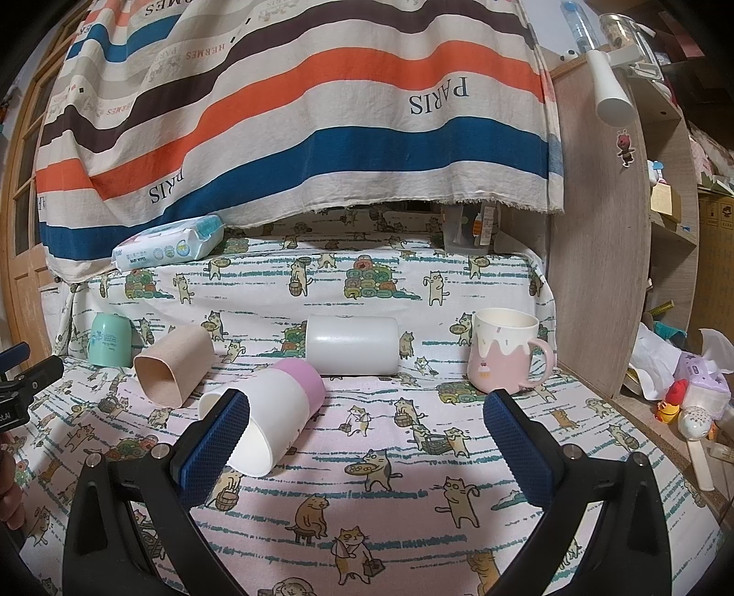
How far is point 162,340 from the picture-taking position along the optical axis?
0.932ft

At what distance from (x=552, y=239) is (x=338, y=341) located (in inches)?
15.08

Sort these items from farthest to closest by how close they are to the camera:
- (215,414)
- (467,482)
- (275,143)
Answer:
(275,143) → (467,482) → (215,414)

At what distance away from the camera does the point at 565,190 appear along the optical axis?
0.33 meters

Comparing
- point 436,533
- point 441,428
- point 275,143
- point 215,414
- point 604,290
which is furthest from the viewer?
point 275,143

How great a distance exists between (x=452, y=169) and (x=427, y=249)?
0.459 feet

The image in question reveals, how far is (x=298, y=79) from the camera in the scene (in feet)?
1.01

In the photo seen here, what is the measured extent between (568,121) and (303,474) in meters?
0.57

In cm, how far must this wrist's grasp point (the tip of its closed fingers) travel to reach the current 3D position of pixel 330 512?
11.7

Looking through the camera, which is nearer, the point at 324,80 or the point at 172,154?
the point at 324,80

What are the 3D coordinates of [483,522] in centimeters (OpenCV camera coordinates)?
(8.3, 15.3, 14.6)

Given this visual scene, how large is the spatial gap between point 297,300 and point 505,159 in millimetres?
354

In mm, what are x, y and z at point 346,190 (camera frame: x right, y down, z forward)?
(-27, -152, 340)

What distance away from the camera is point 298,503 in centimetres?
16.8

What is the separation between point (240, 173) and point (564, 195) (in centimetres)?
52.1

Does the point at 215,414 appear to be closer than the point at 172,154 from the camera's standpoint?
Yes

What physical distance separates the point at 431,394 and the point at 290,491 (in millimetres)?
195

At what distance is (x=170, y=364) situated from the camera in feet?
0.81

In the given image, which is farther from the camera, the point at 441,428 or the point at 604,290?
the point at 604,290

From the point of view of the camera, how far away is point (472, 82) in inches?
10.51

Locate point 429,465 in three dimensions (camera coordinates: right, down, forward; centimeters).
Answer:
(5.2, 13.2, 20.9)

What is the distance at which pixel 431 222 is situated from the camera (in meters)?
0.54

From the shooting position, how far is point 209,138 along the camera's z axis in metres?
0.36

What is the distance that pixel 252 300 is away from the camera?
39.3cm

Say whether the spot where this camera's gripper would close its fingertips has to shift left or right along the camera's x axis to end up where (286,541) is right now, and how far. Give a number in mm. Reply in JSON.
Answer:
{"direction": "left", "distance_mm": 54}

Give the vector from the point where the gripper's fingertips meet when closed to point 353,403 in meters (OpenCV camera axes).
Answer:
(-0.016, 0.066, 0.169)

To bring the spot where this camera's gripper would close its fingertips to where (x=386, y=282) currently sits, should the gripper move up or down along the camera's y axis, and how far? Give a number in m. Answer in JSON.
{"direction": "up", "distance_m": 0.076}
